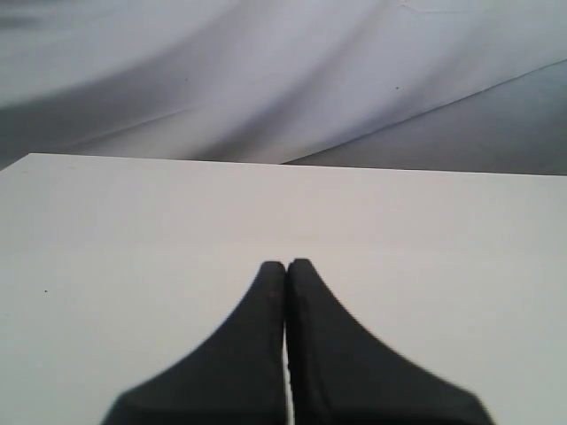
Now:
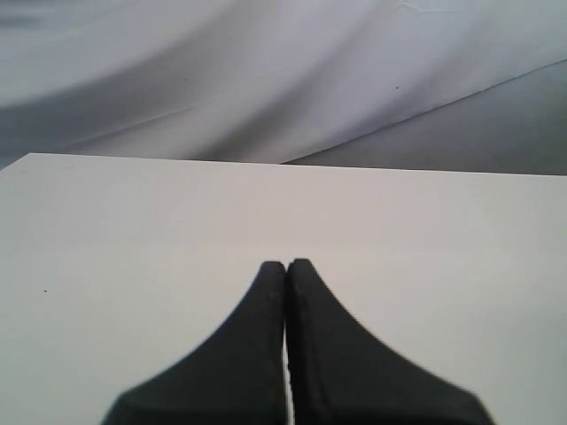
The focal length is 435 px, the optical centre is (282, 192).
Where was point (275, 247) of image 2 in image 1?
[276, 246]
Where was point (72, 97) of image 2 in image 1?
[71, 98]
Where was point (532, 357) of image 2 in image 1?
[534, 357]
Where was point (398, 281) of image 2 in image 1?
[398, 281]
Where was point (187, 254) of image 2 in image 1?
[187, 254]
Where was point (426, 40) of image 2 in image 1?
[426, 40]
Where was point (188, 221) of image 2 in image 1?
[188, 222]
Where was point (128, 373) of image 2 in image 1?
[127, 373]
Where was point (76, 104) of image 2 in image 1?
[76, 104]
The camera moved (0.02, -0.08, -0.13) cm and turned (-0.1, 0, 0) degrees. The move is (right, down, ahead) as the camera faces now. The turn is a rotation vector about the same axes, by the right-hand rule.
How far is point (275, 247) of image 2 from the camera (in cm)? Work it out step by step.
Match in image 1: (276, 246)
Lens distortion: small
With the camera's turn undone = (276, 246) rotated by (0.1, 0, 0) degrees = (276, 245)
Parallax in y = 245 − 247 = -2 px, too small to triangulate
Depth ≈ 49.7 cm
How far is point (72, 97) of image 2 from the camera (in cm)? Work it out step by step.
Match in image 1: (71, 98)
Lens distortion: small
With the camera's turn undone = (71, 98) rotated by (0.1, 0, 0) degrees = (71, 97)
Parallax in x = 71 − 72 = -1 px, too small to triangulate
Depth ≈ 92.2 cm
